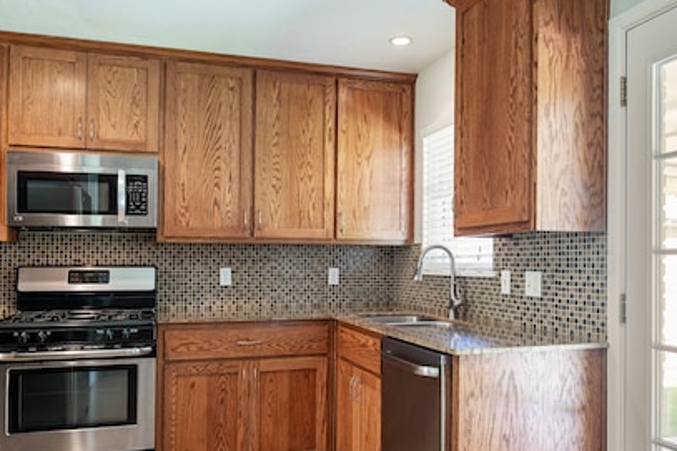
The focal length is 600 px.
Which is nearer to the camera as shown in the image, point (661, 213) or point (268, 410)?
point (661, 213)

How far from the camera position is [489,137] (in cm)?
245

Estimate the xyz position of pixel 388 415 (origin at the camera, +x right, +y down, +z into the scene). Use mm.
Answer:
(219, 830, 2563)

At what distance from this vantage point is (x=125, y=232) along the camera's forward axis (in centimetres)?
367

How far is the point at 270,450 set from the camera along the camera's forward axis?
3.36 meters

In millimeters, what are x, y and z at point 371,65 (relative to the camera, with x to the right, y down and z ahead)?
(207, -965, 3716)

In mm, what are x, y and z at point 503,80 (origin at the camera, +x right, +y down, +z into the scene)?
(648, -564, 2370)

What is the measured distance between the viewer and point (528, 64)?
221 cm

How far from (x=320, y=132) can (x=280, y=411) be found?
1683 mm

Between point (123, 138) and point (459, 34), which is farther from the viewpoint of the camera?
point (123, 138)

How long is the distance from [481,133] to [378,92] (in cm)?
145

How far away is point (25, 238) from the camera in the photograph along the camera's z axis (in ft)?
11.6

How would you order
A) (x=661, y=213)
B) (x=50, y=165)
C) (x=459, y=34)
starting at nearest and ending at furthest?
(x=661, y=213)
(x=459, y=34)
(x=50, y=165)

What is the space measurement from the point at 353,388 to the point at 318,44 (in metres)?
1.88

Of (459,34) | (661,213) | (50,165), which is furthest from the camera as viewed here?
(50,165)

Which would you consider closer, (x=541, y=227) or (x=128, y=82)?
(x=541, y=227)

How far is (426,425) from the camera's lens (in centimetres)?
219

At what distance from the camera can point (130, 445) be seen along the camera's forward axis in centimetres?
307

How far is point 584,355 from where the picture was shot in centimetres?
214

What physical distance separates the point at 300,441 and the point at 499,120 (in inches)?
84.1

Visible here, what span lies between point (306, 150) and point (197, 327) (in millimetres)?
1236

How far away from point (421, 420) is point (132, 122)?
2.29m

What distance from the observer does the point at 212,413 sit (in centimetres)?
328
